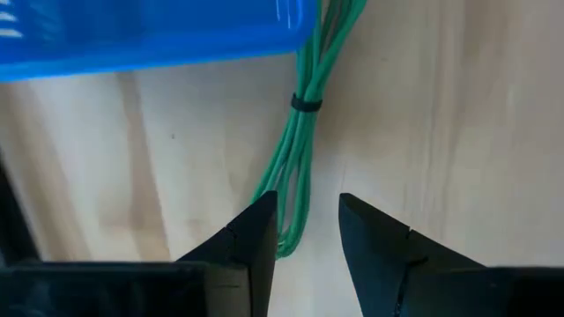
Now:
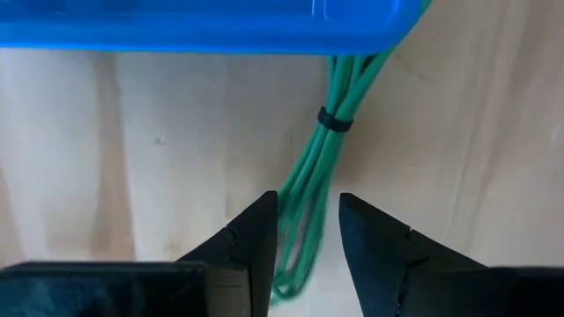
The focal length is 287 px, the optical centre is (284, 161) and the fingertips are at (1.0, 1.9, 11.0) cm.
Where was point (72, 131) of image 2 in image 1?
[108, 134]
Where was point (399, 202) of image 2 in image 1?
[376, 172]
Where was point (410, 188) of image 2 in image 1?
[383, 158]
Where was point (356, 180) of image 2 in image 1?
[335, 149]
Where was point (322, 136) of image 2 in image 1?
[295, 118]
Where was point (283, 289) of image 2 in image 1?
[280, 247]
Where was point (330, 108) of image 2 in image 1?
[298, 93]
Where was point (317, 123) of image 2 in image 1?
[291, 108]
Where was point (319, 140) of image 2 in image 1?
[293, 122]
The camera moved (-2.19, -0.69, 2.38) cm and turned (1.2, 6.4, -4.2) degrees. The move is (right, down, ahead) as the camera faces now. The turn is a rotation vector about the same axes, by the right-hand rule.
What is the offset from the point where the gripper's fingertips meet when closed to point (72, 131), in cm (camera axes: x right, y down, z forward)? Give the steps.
Same point in image 1: (108, 134)
Lens distortion: small
With the camera's turn undone = (108, 134) rotated by (-1.2, -6.4, 4.2) degrees = (63, 123)
Shift in x = 63 - 72 = -9 px, too small to triangulate
Estimated depth ~ 12.6 cm
Right of the camera = (x - centre x) * depth / focal length = (72 - 284) * 12.6 / 287 = -9.3 cm
Down from the camera = (y - centre y) * depth / focal length = (131 - 161) * 12.6 / 287 = -1.3 cm
From the fingertips = (right, down, depth) - fingertips = (-9.3, -1.3, 12.6) - (1.0, 1.9, 11.0) = (-10.3, -3.2, 1.6) cm
Between the fingers? no
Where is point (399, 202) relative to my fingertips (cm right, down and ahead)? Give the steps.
Same point in image 1: (376, 172)
Lens distortion: small
With the camera's turn undone = (376, 172) rotated by (-1.2, -6.4, 4.2) degrees = (341, 183)
Shift in x = 341 - 399 = -58 px
Pixels from centre = 341 - 284 = 57 px
Depth = (focal length * move right - pixels from centre * move ahead) / shift = (287 * (-2.19) - 57 * 2.38) / (-58) = (-628.53 - 135.66) / (-58) = -764.19 / (-58) = 13.2 cm
Right of the camera = (x - centre x) * depth / focal length = (399 - 284) * 13.2 / 287 = 5.3 cm
Down from the camera = (y - centre y) * depth / focal length = (202 - 161) * 13.2 / 287 = 1.9 cm
From the fingertips = (right, down, depth) - fingertips = (5.3, 1.9, 13.2) - (1.0, 1.9, 11.0) = (4.3, 0.0, 2.2) cm
Between the fingers? no
